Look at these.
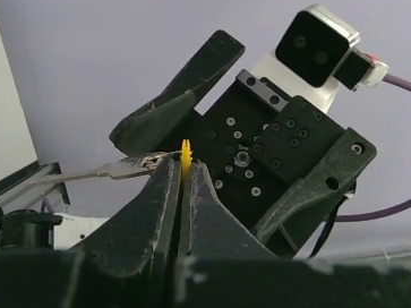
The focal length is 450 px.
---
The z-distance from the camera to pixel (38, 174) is 847 millimetres.
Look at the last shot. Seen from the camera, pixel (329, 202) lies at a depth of 249 millimetres.
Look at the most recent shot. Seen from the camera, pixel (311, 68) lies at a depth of 291 millimetres.
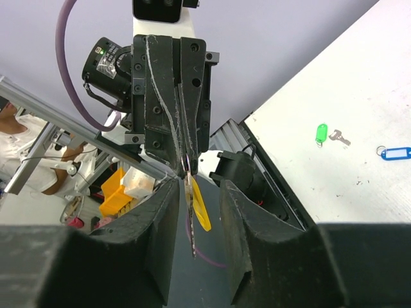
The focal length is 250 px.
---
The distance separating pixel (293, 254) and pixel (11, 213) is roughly 2817 millimetres.
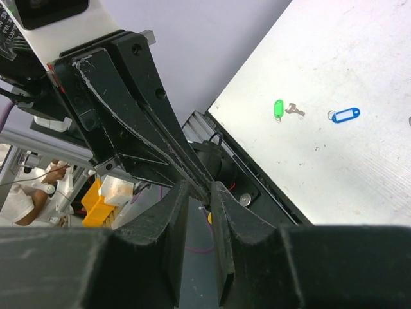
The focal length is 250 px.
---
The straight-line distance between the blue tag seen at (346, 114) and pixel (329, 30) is 225 millimetres.
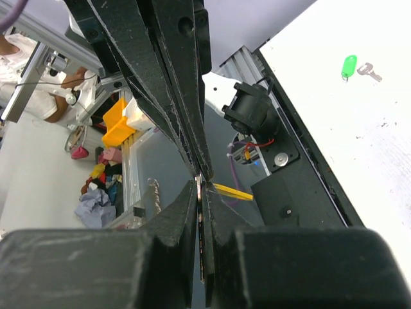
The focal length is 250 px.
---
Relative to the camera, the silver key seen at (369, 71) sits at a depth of 465 millimetres.
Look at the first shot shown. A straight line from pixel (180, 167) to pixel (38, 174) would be 777 millimetres long.
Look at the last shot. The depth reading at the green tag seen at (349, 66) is 494 millimetres.
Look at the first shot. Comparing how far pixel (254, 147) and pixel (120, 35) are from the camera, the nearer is pixel (254, 147).
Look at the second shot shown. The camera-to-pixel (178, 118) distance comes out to 180 millimetres.
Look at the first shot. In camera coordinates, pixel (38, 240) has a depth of 565 millimetres.
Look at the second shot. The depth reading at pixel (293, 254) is 41 millimetres.
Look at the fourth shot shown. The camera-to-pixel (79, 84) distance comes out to 1271 millimetres.
